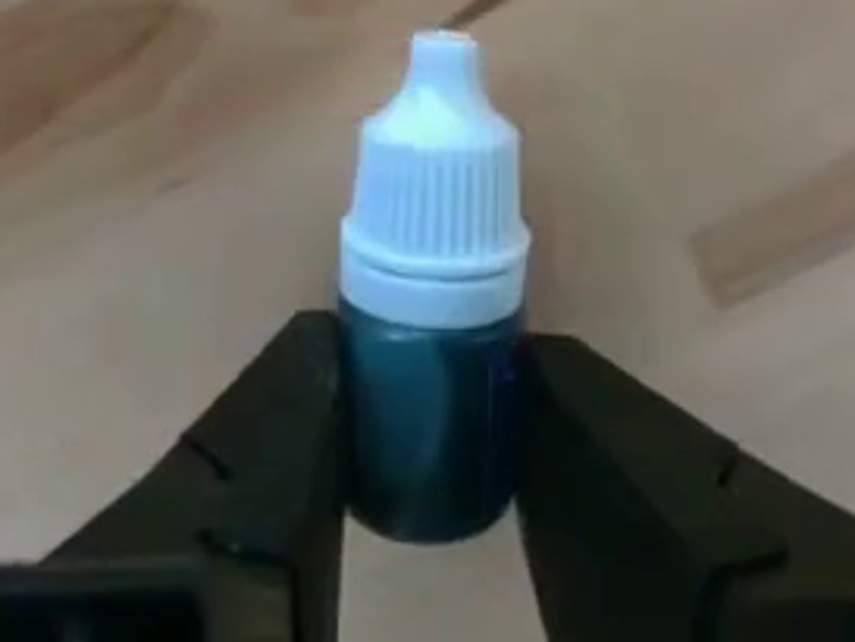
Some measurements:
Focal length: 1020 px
Prompt: Estimate the physical length of the small bottle located at <433, 239> from the picture. In centimeters, please. Roughly is fine.
Response: about 5 cm

Prompt: teleop here, will the small bottle located at <433, 239> fit between the pads at 4 cm open? Reply YES or NO.
Response: YES

